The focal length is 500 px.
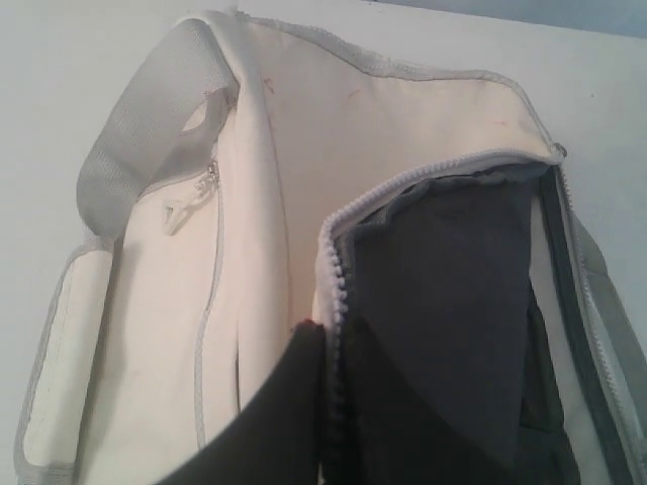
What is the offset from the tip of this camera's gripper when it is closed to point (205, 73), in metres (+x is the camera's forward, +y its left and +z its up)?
(0.129, 0.059, 0.105)

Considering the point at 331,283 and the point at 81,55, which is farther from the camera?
the point at 81,55

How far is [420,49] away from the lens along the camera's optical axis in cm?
52.3

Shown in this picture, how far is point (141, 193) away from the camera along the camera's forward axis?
0.316m

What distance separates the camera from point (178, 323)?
280mm

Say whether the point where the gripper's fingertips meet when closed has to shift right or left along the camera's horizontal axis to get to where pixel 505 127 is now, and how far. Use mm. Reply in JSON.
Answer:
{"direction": "right", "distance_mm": 116}

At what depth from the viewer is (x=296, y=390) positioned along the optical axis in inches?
3.33

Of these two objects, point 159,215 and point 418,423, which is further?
point 159,215

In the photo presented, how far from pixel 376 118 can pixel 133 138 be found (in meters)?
0.152

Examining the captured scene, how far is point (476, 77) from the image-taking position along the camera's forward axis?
1.117ft

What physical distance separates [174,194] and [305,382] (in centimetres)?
23.9

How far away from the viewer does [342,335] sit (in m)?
0.103

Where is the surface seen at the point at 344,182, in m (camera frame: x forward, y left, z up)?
(0.290, -0.013, 0.022)

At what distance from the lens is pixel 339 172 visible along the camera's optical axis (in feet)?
0.953

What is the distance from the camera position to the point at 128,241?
12.13 inches

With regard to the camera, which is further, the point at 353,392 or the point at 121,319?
the point at 121,319

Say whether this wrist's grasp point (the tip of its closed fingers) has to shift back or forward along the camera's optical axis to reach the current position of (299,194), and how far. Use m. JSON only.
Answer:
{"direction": "forward", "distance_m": 0.137}

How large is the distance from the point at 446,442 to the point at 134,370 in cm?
23.9

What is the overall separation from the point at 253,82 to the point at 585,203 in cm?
37.6

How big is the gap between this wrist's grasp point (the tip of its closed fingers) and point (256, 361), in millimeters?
80

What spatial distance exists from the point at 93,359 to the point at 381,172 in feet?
0.645

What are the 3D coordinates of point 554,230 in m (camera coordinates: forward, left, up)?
(0.309, -0.143, -0.006)

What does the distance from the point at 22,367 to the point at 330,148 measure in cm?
21.1

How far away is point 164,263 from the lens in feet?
0.972

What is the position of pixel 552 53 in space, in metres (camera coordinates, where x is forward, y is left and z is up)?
(0.592, -0.272, 0.197)

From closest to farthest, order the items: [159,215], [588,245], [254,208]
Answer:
[254,208] < [159,215] < [588,245]

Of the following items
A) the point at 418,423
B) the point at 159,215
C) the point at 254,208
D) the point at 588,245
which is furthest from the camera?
the point at 588,245
